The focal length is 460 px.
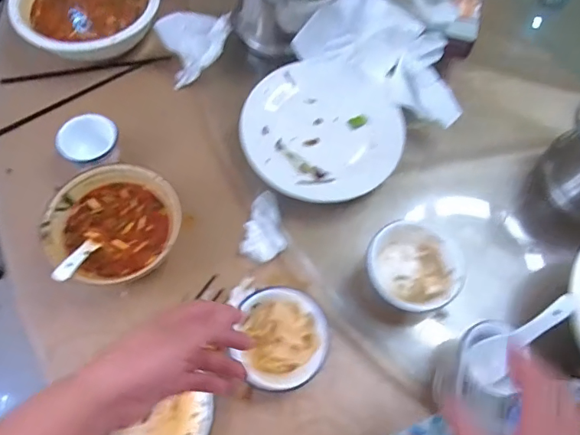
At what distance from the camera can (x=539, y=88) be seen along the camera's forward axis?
0.733 m

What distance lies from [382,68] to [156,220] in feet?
1.266

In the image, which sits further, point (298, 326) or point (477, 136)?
point (477, 136)

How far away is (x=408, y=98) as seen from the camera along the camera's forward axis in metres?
0.660

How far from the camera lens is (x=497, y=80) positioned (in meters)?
0.756

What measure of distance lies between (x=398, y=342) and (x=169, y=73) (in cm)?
52.9

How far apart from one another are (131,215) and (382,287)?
1.069ft

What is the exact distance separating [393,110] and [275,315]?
1.091 feet

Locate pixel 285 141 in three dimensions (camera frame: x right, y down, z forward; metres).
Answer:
(-0.007, -0.105, 0.636)

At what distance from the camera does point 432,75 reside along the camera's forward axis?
2.257 feet

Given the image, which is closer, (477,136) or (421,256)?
(421,256)

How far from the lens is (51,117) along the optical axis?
684 millimetres

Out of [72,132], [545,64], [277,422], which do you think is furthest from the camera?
[545,64]

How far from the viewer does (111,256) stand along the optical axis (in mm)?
560

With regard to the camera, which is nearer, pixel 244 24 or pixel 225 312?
pixel 225 312

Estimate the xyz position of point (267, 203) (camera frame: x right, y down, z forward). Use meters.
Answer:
(-0.031, -0.019, 0.628)

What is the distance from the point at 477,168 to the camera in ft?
2.248

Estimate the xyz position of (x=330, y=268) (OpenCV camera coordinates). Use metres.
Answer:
(0.054, 0.068, 0.617)

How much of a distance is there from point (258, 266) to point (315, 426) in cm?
20.7

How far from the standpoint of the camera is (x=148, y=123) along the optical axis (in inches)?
27.05

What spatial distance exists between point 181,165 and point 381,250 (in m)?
0.305

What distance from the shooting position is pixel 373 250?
54.7cm

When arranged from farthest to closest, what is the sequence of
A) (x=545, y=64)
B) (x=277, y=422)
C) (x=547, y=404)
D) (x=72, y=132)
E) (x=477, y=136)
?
(x=545, y=64), (x=477, y=136), (x=72, y=132), (x=277, y=422), (x=547, y=404)
